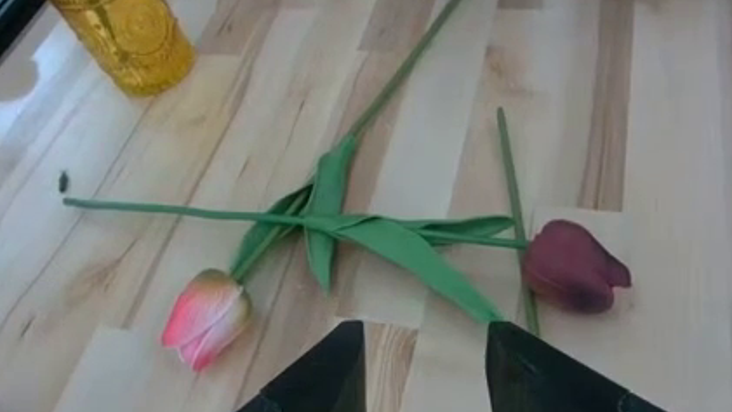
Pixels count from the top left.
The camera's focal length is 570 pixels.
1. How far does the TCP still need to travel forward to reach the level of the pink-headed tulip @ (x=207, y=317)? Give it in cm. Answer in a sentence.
Looking down the gripper's axis, the fingertips are behind the pink-headed tulip @ (x=207, y=317) by 14.1 cm.
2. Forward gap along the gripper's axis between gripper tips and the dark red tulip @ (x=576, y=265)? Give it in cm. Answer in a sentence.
Ignoring sideways offset, the dark red tulip @ (x=576, y=265) is ahead of the fingertips along the gripper's axis by 13.0 cm.
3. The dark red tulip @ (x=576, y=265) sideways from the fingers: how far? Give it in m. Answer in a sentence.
The sideways correction needed to align the end effector with the dark red tulip @ (x=576, y=265) is 0.077 m right.
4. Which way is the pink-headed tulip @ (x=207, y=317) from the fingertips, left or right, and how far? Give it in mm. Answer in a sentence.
The sideways correction needed to align the end effector with the pink-headed tulip @ (x=207, y=317) is 89 mm left.
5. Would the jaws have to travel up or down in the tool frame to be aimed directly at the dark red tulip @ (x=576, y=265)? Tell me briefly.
Shift down.
